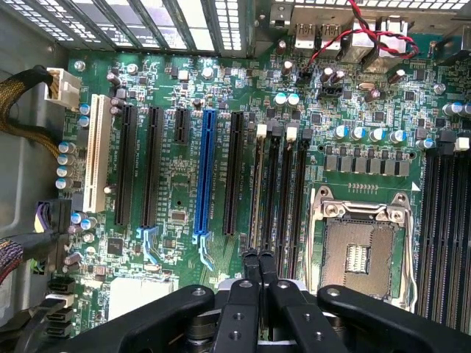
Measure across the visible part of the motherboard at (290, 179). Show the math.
Actual size ≈ 27.4 cm
Opposite edges: (60, 193), (424, 171)
Apparent size = √((424 - 60)² + (193 - 171)²) = 365 px
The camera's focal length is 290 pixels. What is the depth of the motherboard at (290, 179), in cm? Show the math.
Depth = focal length · actual size / apparent size = 290 · 27.4 / 365 = 21.8 cm
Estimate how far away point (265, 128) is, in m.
0.198
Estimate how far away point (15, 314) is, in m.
0.209
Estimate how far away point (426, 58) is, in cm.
20.9
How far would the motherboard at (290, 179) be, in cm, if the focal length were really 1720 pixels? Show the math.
Depth = focal length · actual size / apparent size = 1720 · 27.4 / 365 = 129.1 cm
